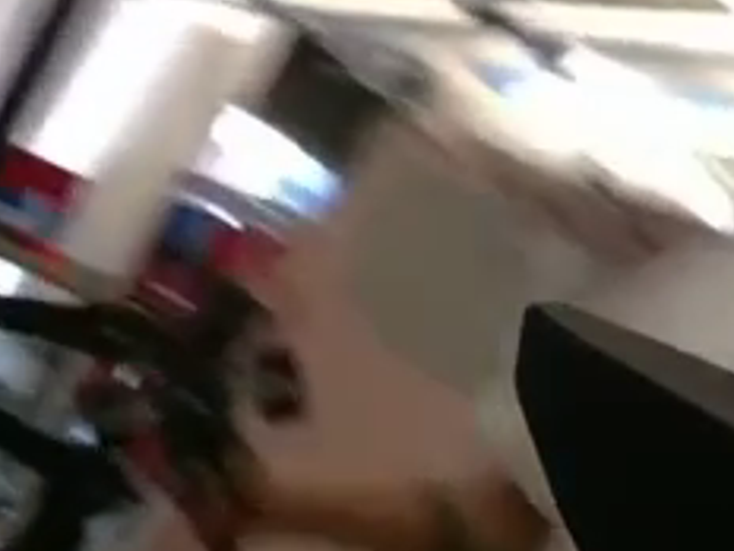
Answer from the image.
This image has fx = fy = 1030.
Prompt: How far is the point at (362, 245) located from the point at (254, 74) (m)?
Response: 1.82 m.

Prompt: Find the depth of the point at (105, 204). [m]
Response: 4.39 m.

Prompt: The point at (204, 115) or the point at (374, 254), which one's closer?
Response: The point at (374, 254).

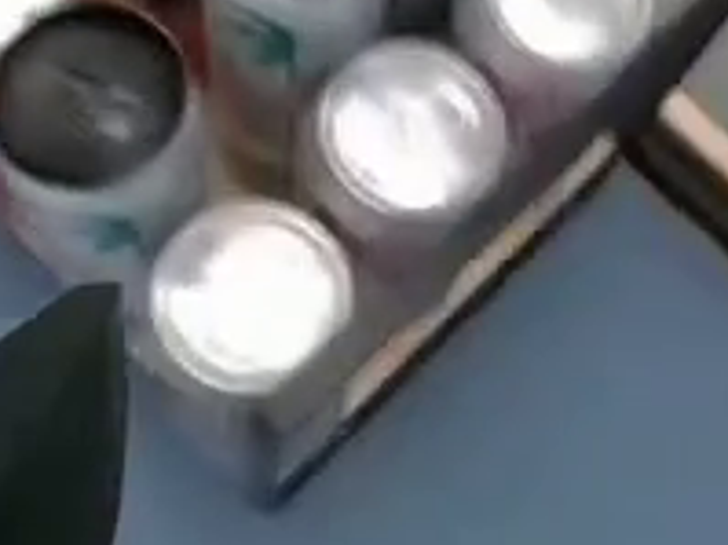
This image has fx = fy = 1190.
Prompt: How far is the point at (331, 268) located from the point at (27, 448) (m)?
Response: 0.26 m.

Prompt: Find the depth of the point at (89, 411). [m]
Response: 0.09 m.

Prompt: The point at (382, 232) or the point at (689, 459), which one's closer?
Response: The point at (382, 232).

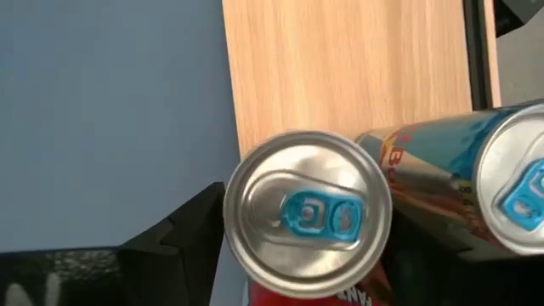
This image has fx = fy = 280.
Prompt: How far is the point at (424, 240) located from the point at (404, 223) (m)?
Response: 0.01 m.

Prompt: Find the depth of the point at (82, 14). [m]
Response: 0.29 m.

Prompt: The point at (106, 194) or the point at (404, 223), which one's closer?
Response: The point at (404, 223).

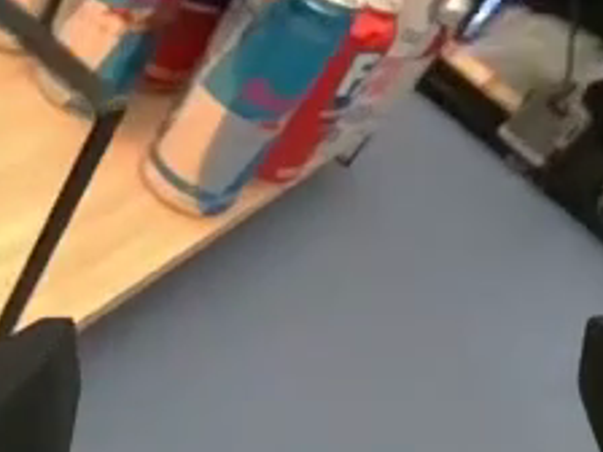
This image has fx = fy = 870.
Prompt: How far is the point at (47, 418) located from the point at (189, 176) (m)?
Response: 0.34 m.

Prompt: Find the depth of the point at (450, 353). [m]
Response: 0.56 m.

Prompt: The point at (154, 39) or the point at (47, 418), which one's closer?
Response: The point at (47, 418).

